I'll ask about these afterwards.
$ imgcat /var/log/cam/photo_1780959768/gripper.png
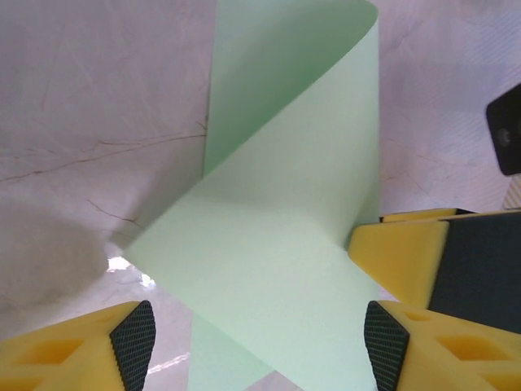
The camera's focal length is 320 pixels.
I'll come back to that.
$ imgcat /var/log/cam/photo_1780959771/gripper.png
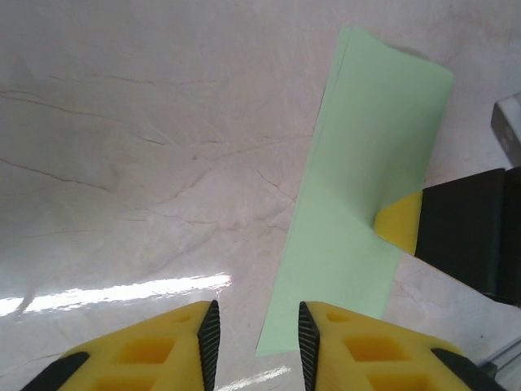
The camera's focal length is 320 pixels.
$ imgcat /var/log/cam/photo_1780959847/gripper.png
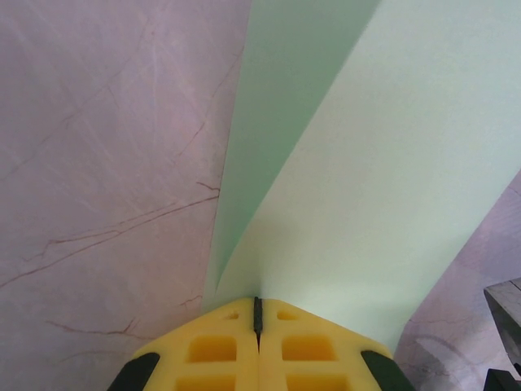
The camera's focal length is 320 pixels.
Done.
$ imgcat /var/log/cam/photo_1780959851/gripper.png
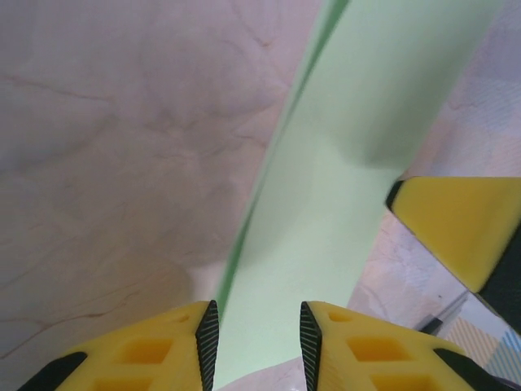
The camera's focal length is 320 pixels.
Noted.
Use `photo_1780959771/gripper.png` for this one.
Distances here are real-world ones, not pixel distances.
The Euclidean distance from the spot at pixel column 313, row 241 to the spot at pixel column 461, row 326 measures 30.0 cm.
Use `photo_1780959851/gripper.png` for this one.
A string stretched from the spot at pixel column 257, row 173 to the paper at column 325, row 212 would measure 4.6 cm.
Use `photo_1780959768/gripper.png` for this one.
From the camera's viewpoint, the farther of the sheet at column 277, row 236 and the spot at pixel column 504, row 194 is the spot at pixel column 504, row 194.
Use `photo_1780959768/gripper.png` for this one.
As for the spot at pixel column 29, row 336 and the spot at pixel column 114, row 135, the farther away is the spot at pixel column 114, row 135.
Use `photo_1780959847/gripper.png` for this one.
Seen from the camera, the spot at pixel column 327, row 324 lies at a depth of 7.4 cm.
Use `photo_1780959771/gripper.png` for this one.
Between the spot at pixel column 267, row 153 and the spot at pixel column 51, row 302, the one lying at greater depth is the spot at pixel column 267, row 153.
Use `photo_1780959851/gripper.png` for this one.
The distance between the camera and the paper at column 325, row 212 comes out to 12.8 cm.
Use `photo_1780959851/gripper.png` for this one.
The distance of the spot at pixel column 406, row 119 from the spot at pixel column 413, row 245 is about 12.1 cm.
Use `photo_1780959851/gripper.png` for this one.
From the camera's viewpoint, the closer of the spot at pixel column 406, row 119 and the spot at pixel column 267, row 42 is the spot at pixel column 267, row 42.
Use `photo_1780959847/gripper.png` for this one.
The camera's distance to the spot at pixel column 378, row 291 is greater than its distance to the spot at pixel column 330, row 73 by 4.1 cm.
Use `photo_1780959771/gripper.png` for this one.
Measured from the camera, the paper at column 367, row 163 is 21.1 cm away.
